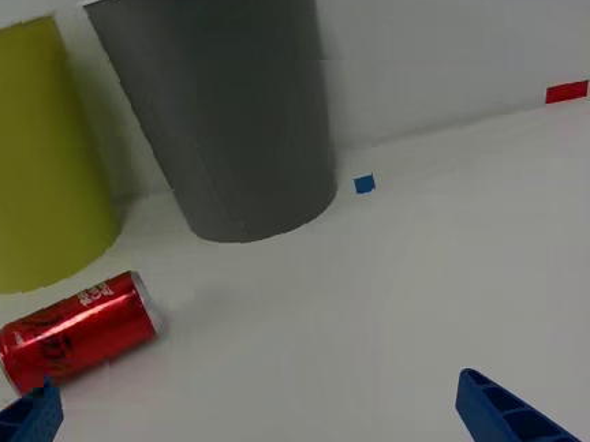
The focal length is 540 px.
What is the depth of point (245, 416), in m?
0.309
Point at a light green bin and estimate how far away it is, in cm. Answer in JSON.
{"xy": [17, 158], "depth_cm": 45.9}
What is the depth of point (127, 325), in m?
0.366
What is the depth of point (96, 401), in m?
0.353
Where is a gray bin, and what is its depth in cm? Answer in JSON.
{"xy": [227, 112], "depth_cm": 42.3}
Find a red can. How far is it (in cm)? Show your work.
Pixel: (74, 330)
Opposite edges: (3, 368), (153, 301)
Apparent size = sqrt((153 - 3)^2 + (368 - 301)^2) = 164 px
Physical size ≈ 10.4 cm
Distance = focal length * physical size / apparent size = 540 * 10.4 / 164 = 34.2 cm
